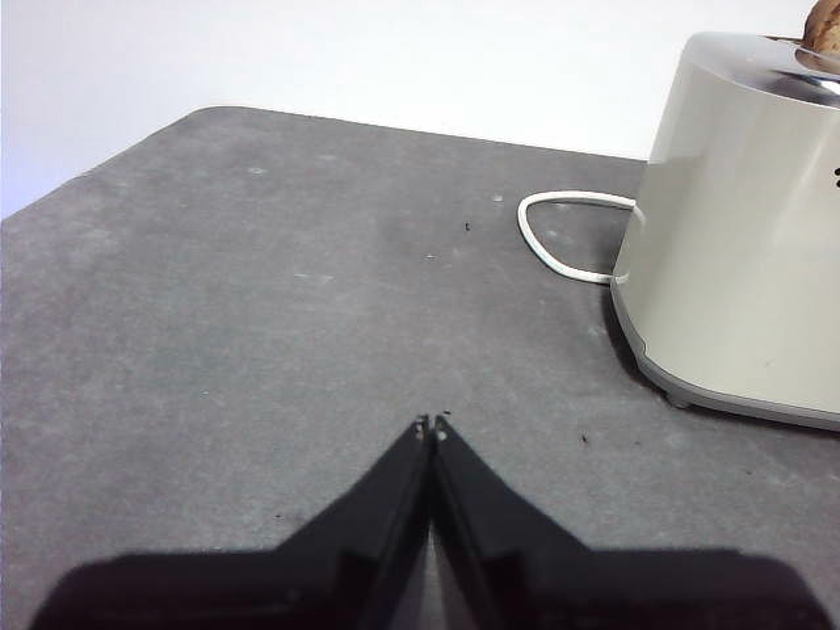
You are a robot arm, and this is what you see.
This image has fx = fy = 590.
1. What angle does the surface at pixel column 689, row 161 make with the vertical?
1°
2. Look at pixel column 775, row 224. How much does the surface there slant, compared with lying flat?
88°
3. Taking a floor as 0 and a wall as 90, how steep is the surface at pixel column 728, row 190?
88°
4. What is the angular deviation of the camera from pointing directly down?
57°
